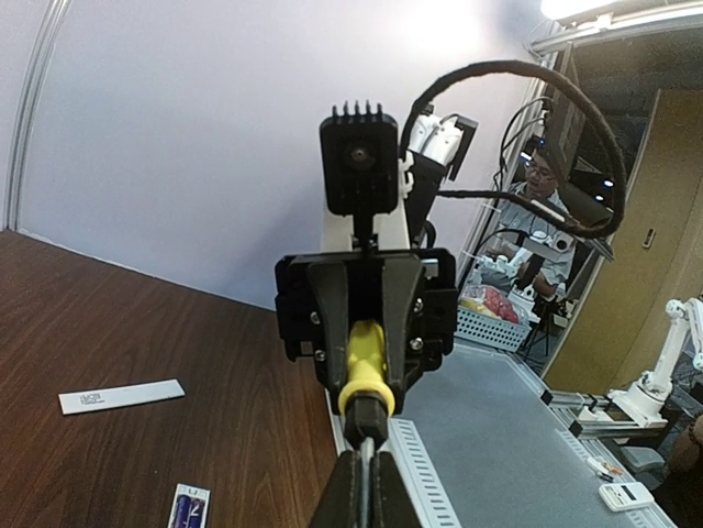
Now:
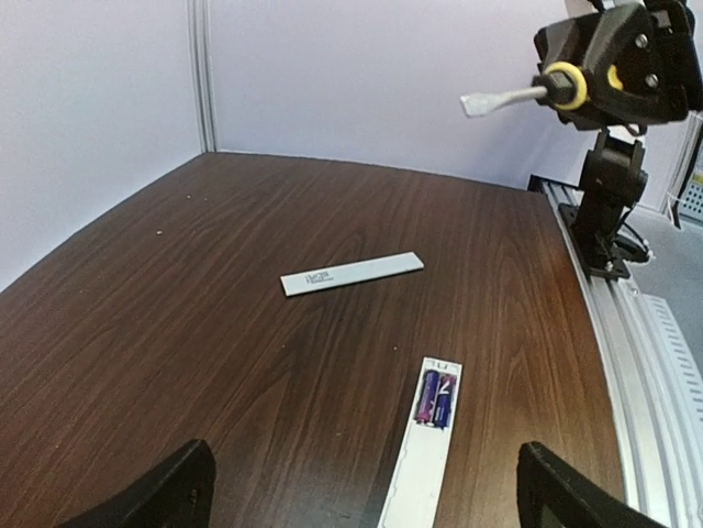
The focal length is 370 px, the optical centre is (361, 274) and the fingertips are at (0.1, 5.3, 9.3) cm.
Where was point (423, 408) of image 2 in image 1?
[177, 527]
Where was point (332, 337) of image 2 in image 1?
[102, 458]
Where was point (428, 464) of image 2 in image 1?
out of view
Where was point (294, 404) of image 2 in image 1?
[72, 520]
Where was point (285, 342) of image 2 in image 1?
[62, 460]
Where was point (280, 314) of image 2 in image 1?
[58, 431]
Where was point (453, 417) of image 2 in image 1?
out of view
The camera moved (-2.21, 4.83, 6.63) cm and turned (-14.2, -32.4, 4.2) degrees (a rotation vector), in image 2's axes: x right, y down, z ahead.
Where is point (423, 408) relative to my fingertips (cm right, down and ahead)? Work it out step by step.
In image 1: (177, 527)
Lens distortion: too large to triangulate
Estimated depth ≈ 23.2 cm
Right of the camera ≈ 4.1 cm
Down from the camera ≈ 8.9 cm
Offset = (right, down, depth) - fingertips = (4.1, 8.9, 23.2) - (0.1, 5.3, 9.3) = (4.0, 3.6, 13.9) cm
Is that point where the fingertips would close? no
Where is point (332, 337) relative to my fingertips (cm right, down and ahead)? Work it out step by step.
In image 1: (102, 458)
Lens distortion: too large to triangulate
Estimated depth ≈ 31.3 cm
Right of the camera = (x - centre x) * depth / focal length = (332 - 361) * 31.3 / 370 = -2.5 cm
Down from the camera = (y - centre y) * depth / focal length = (337 - 274) * 31.3 / 370 = 5.3 cm
Offset = (right, down, depth) - fingertips = (-2.5, 5.3, 31.3) - (0.1, 5.3, 9.3) = (-2.6, 0.0, 22.0) cm
Is that point where the fingertips would close? no
